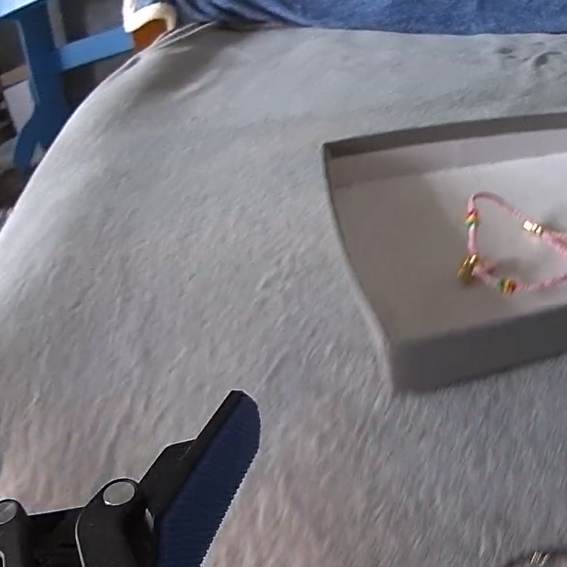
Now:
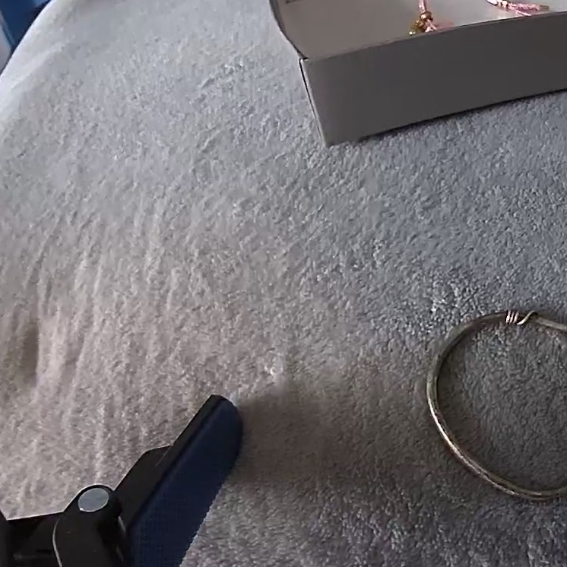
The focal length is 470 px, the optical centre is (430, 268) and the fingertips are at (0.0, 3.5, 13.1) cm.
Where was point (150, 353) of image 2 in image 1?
[248, 558]
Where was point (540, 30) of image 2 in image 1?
out of view
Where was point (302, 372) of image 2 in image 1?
out of view
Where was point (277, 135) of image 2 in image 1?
[343, 368]
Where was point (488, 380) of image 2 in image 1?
out of view
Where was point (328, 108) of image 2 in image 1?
[398, 374]
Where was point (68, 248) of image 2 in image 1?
[143, 438]
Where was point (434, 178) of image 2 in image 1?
[481, 437]
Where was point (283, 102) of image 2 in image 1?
[345, 329]
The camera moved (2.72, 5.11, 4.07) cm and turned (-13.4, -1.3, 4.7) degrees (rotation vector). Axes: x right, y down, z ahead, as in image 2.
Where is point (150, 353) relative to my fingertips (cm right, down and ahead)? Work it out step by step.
Same point in image 1: (248, 558)
Lens distortion: large, but it has little effect on this depth
Without the rotation = (248, 558) rotated by (13.4, 1.3, -4.7) degrees = (296, 433)
Disparity in x = 296 - 150 = 146 px
Pixels from centre = 296 - 430 = -134 px
Depth = (focal length · move right - pixels from centre · move ahead) / disparity = (470 · 2.72 - (-134) · 4.07) / 146 = (1278.4 - (-545.38)) / 146 = 1823.78 / 146 = 12.5 cm
Right of the camera ≈ -8.6 cm
Down from the camera ≈ 2.6 cm
From the fingertips = (right, down, depth) - fingertips = (-8.6, 2.6, 12.5) - (0.0, 3.5, 13.1) = (-8.6, -0.9, -0.6) cm
Between the fingers? no
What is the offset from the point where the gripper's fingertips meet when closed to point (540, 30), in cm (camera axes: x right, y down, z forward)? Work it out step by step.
Same point in image 1: out of view, so can't triangulate
Depth by eye ≈ 14.7 cm
Right of the camera ≈ 3.9 cm
Down from the camera ≈ -8.4 cm
From the fingertips = (right, down, depth) - fingertips = (3.9, -8.4, 14.7) - (0.0, 3.5, 13.1) = (3.9, -11.9, 1.6) cm
Between the fingers? no
